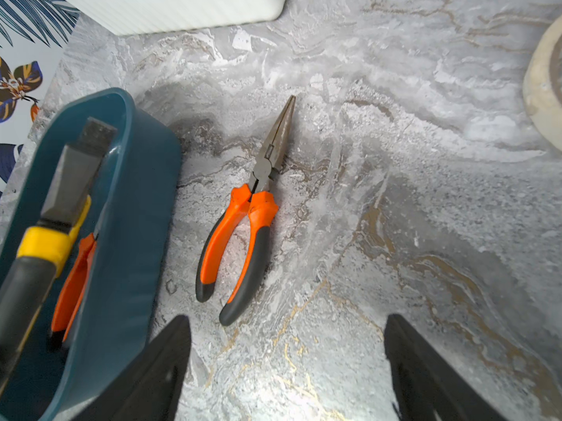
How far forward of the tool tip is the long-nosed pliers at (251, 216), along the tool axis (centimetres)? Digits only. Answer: 9.3
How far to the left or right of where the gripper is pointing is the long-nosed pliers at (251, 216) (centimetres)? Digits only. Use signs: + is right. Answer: -2.8
